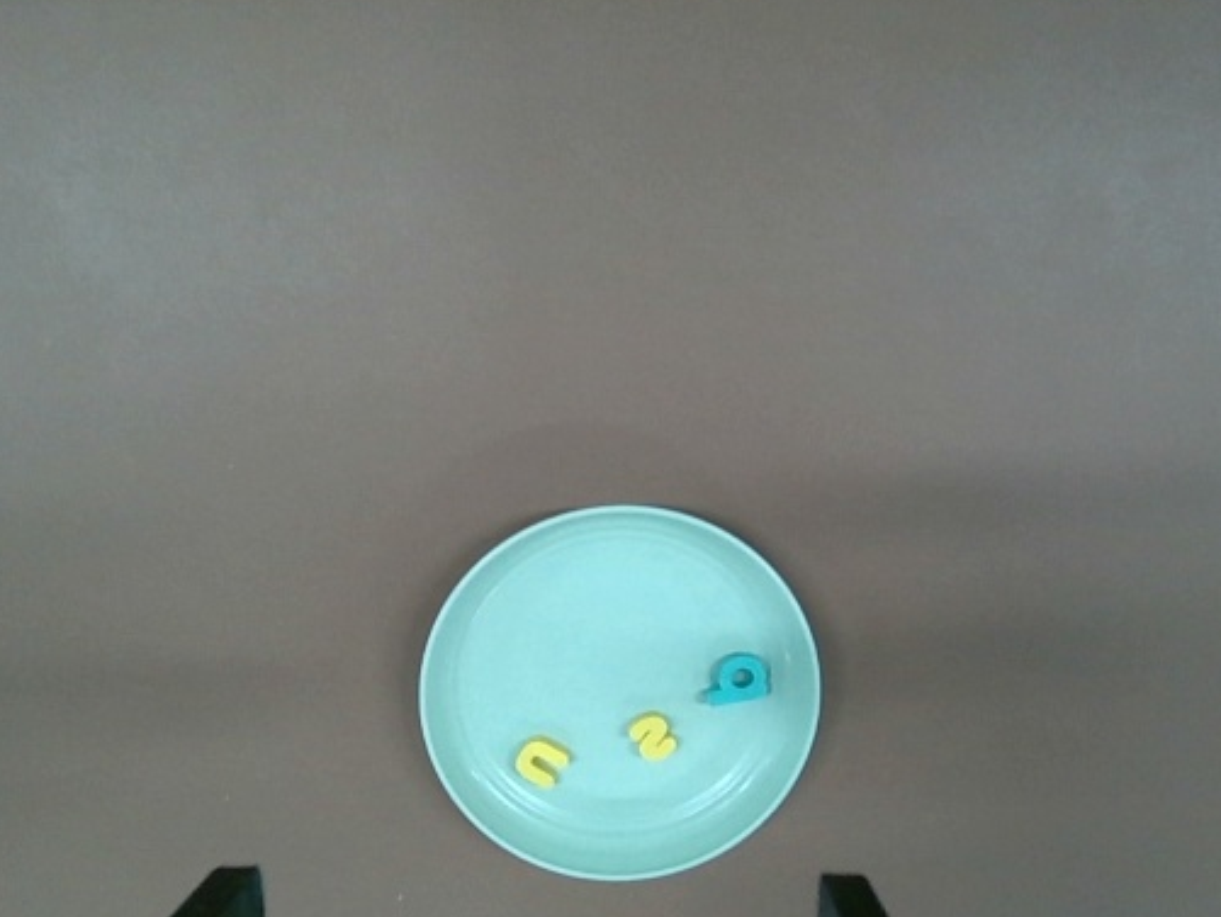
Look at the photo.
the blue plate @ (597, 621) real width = 0.196 m
